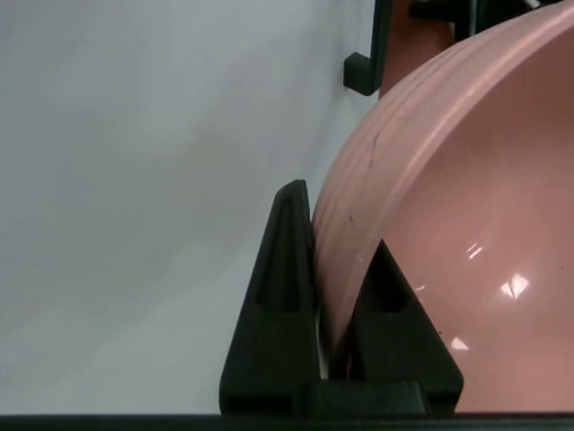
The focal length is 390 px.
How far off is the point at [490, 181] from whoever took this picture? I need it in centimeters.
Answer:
13.8
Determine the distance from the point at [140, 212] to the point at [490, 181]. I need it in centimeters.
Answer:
13.5
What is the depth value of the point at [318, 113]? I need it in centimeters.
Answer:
21.5
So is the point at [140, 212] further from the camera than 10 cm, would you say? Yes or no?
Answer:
yes
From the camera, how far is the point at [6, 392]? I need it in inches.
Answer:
6.5
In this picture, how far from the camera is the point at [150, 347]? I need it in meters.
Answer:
0.226
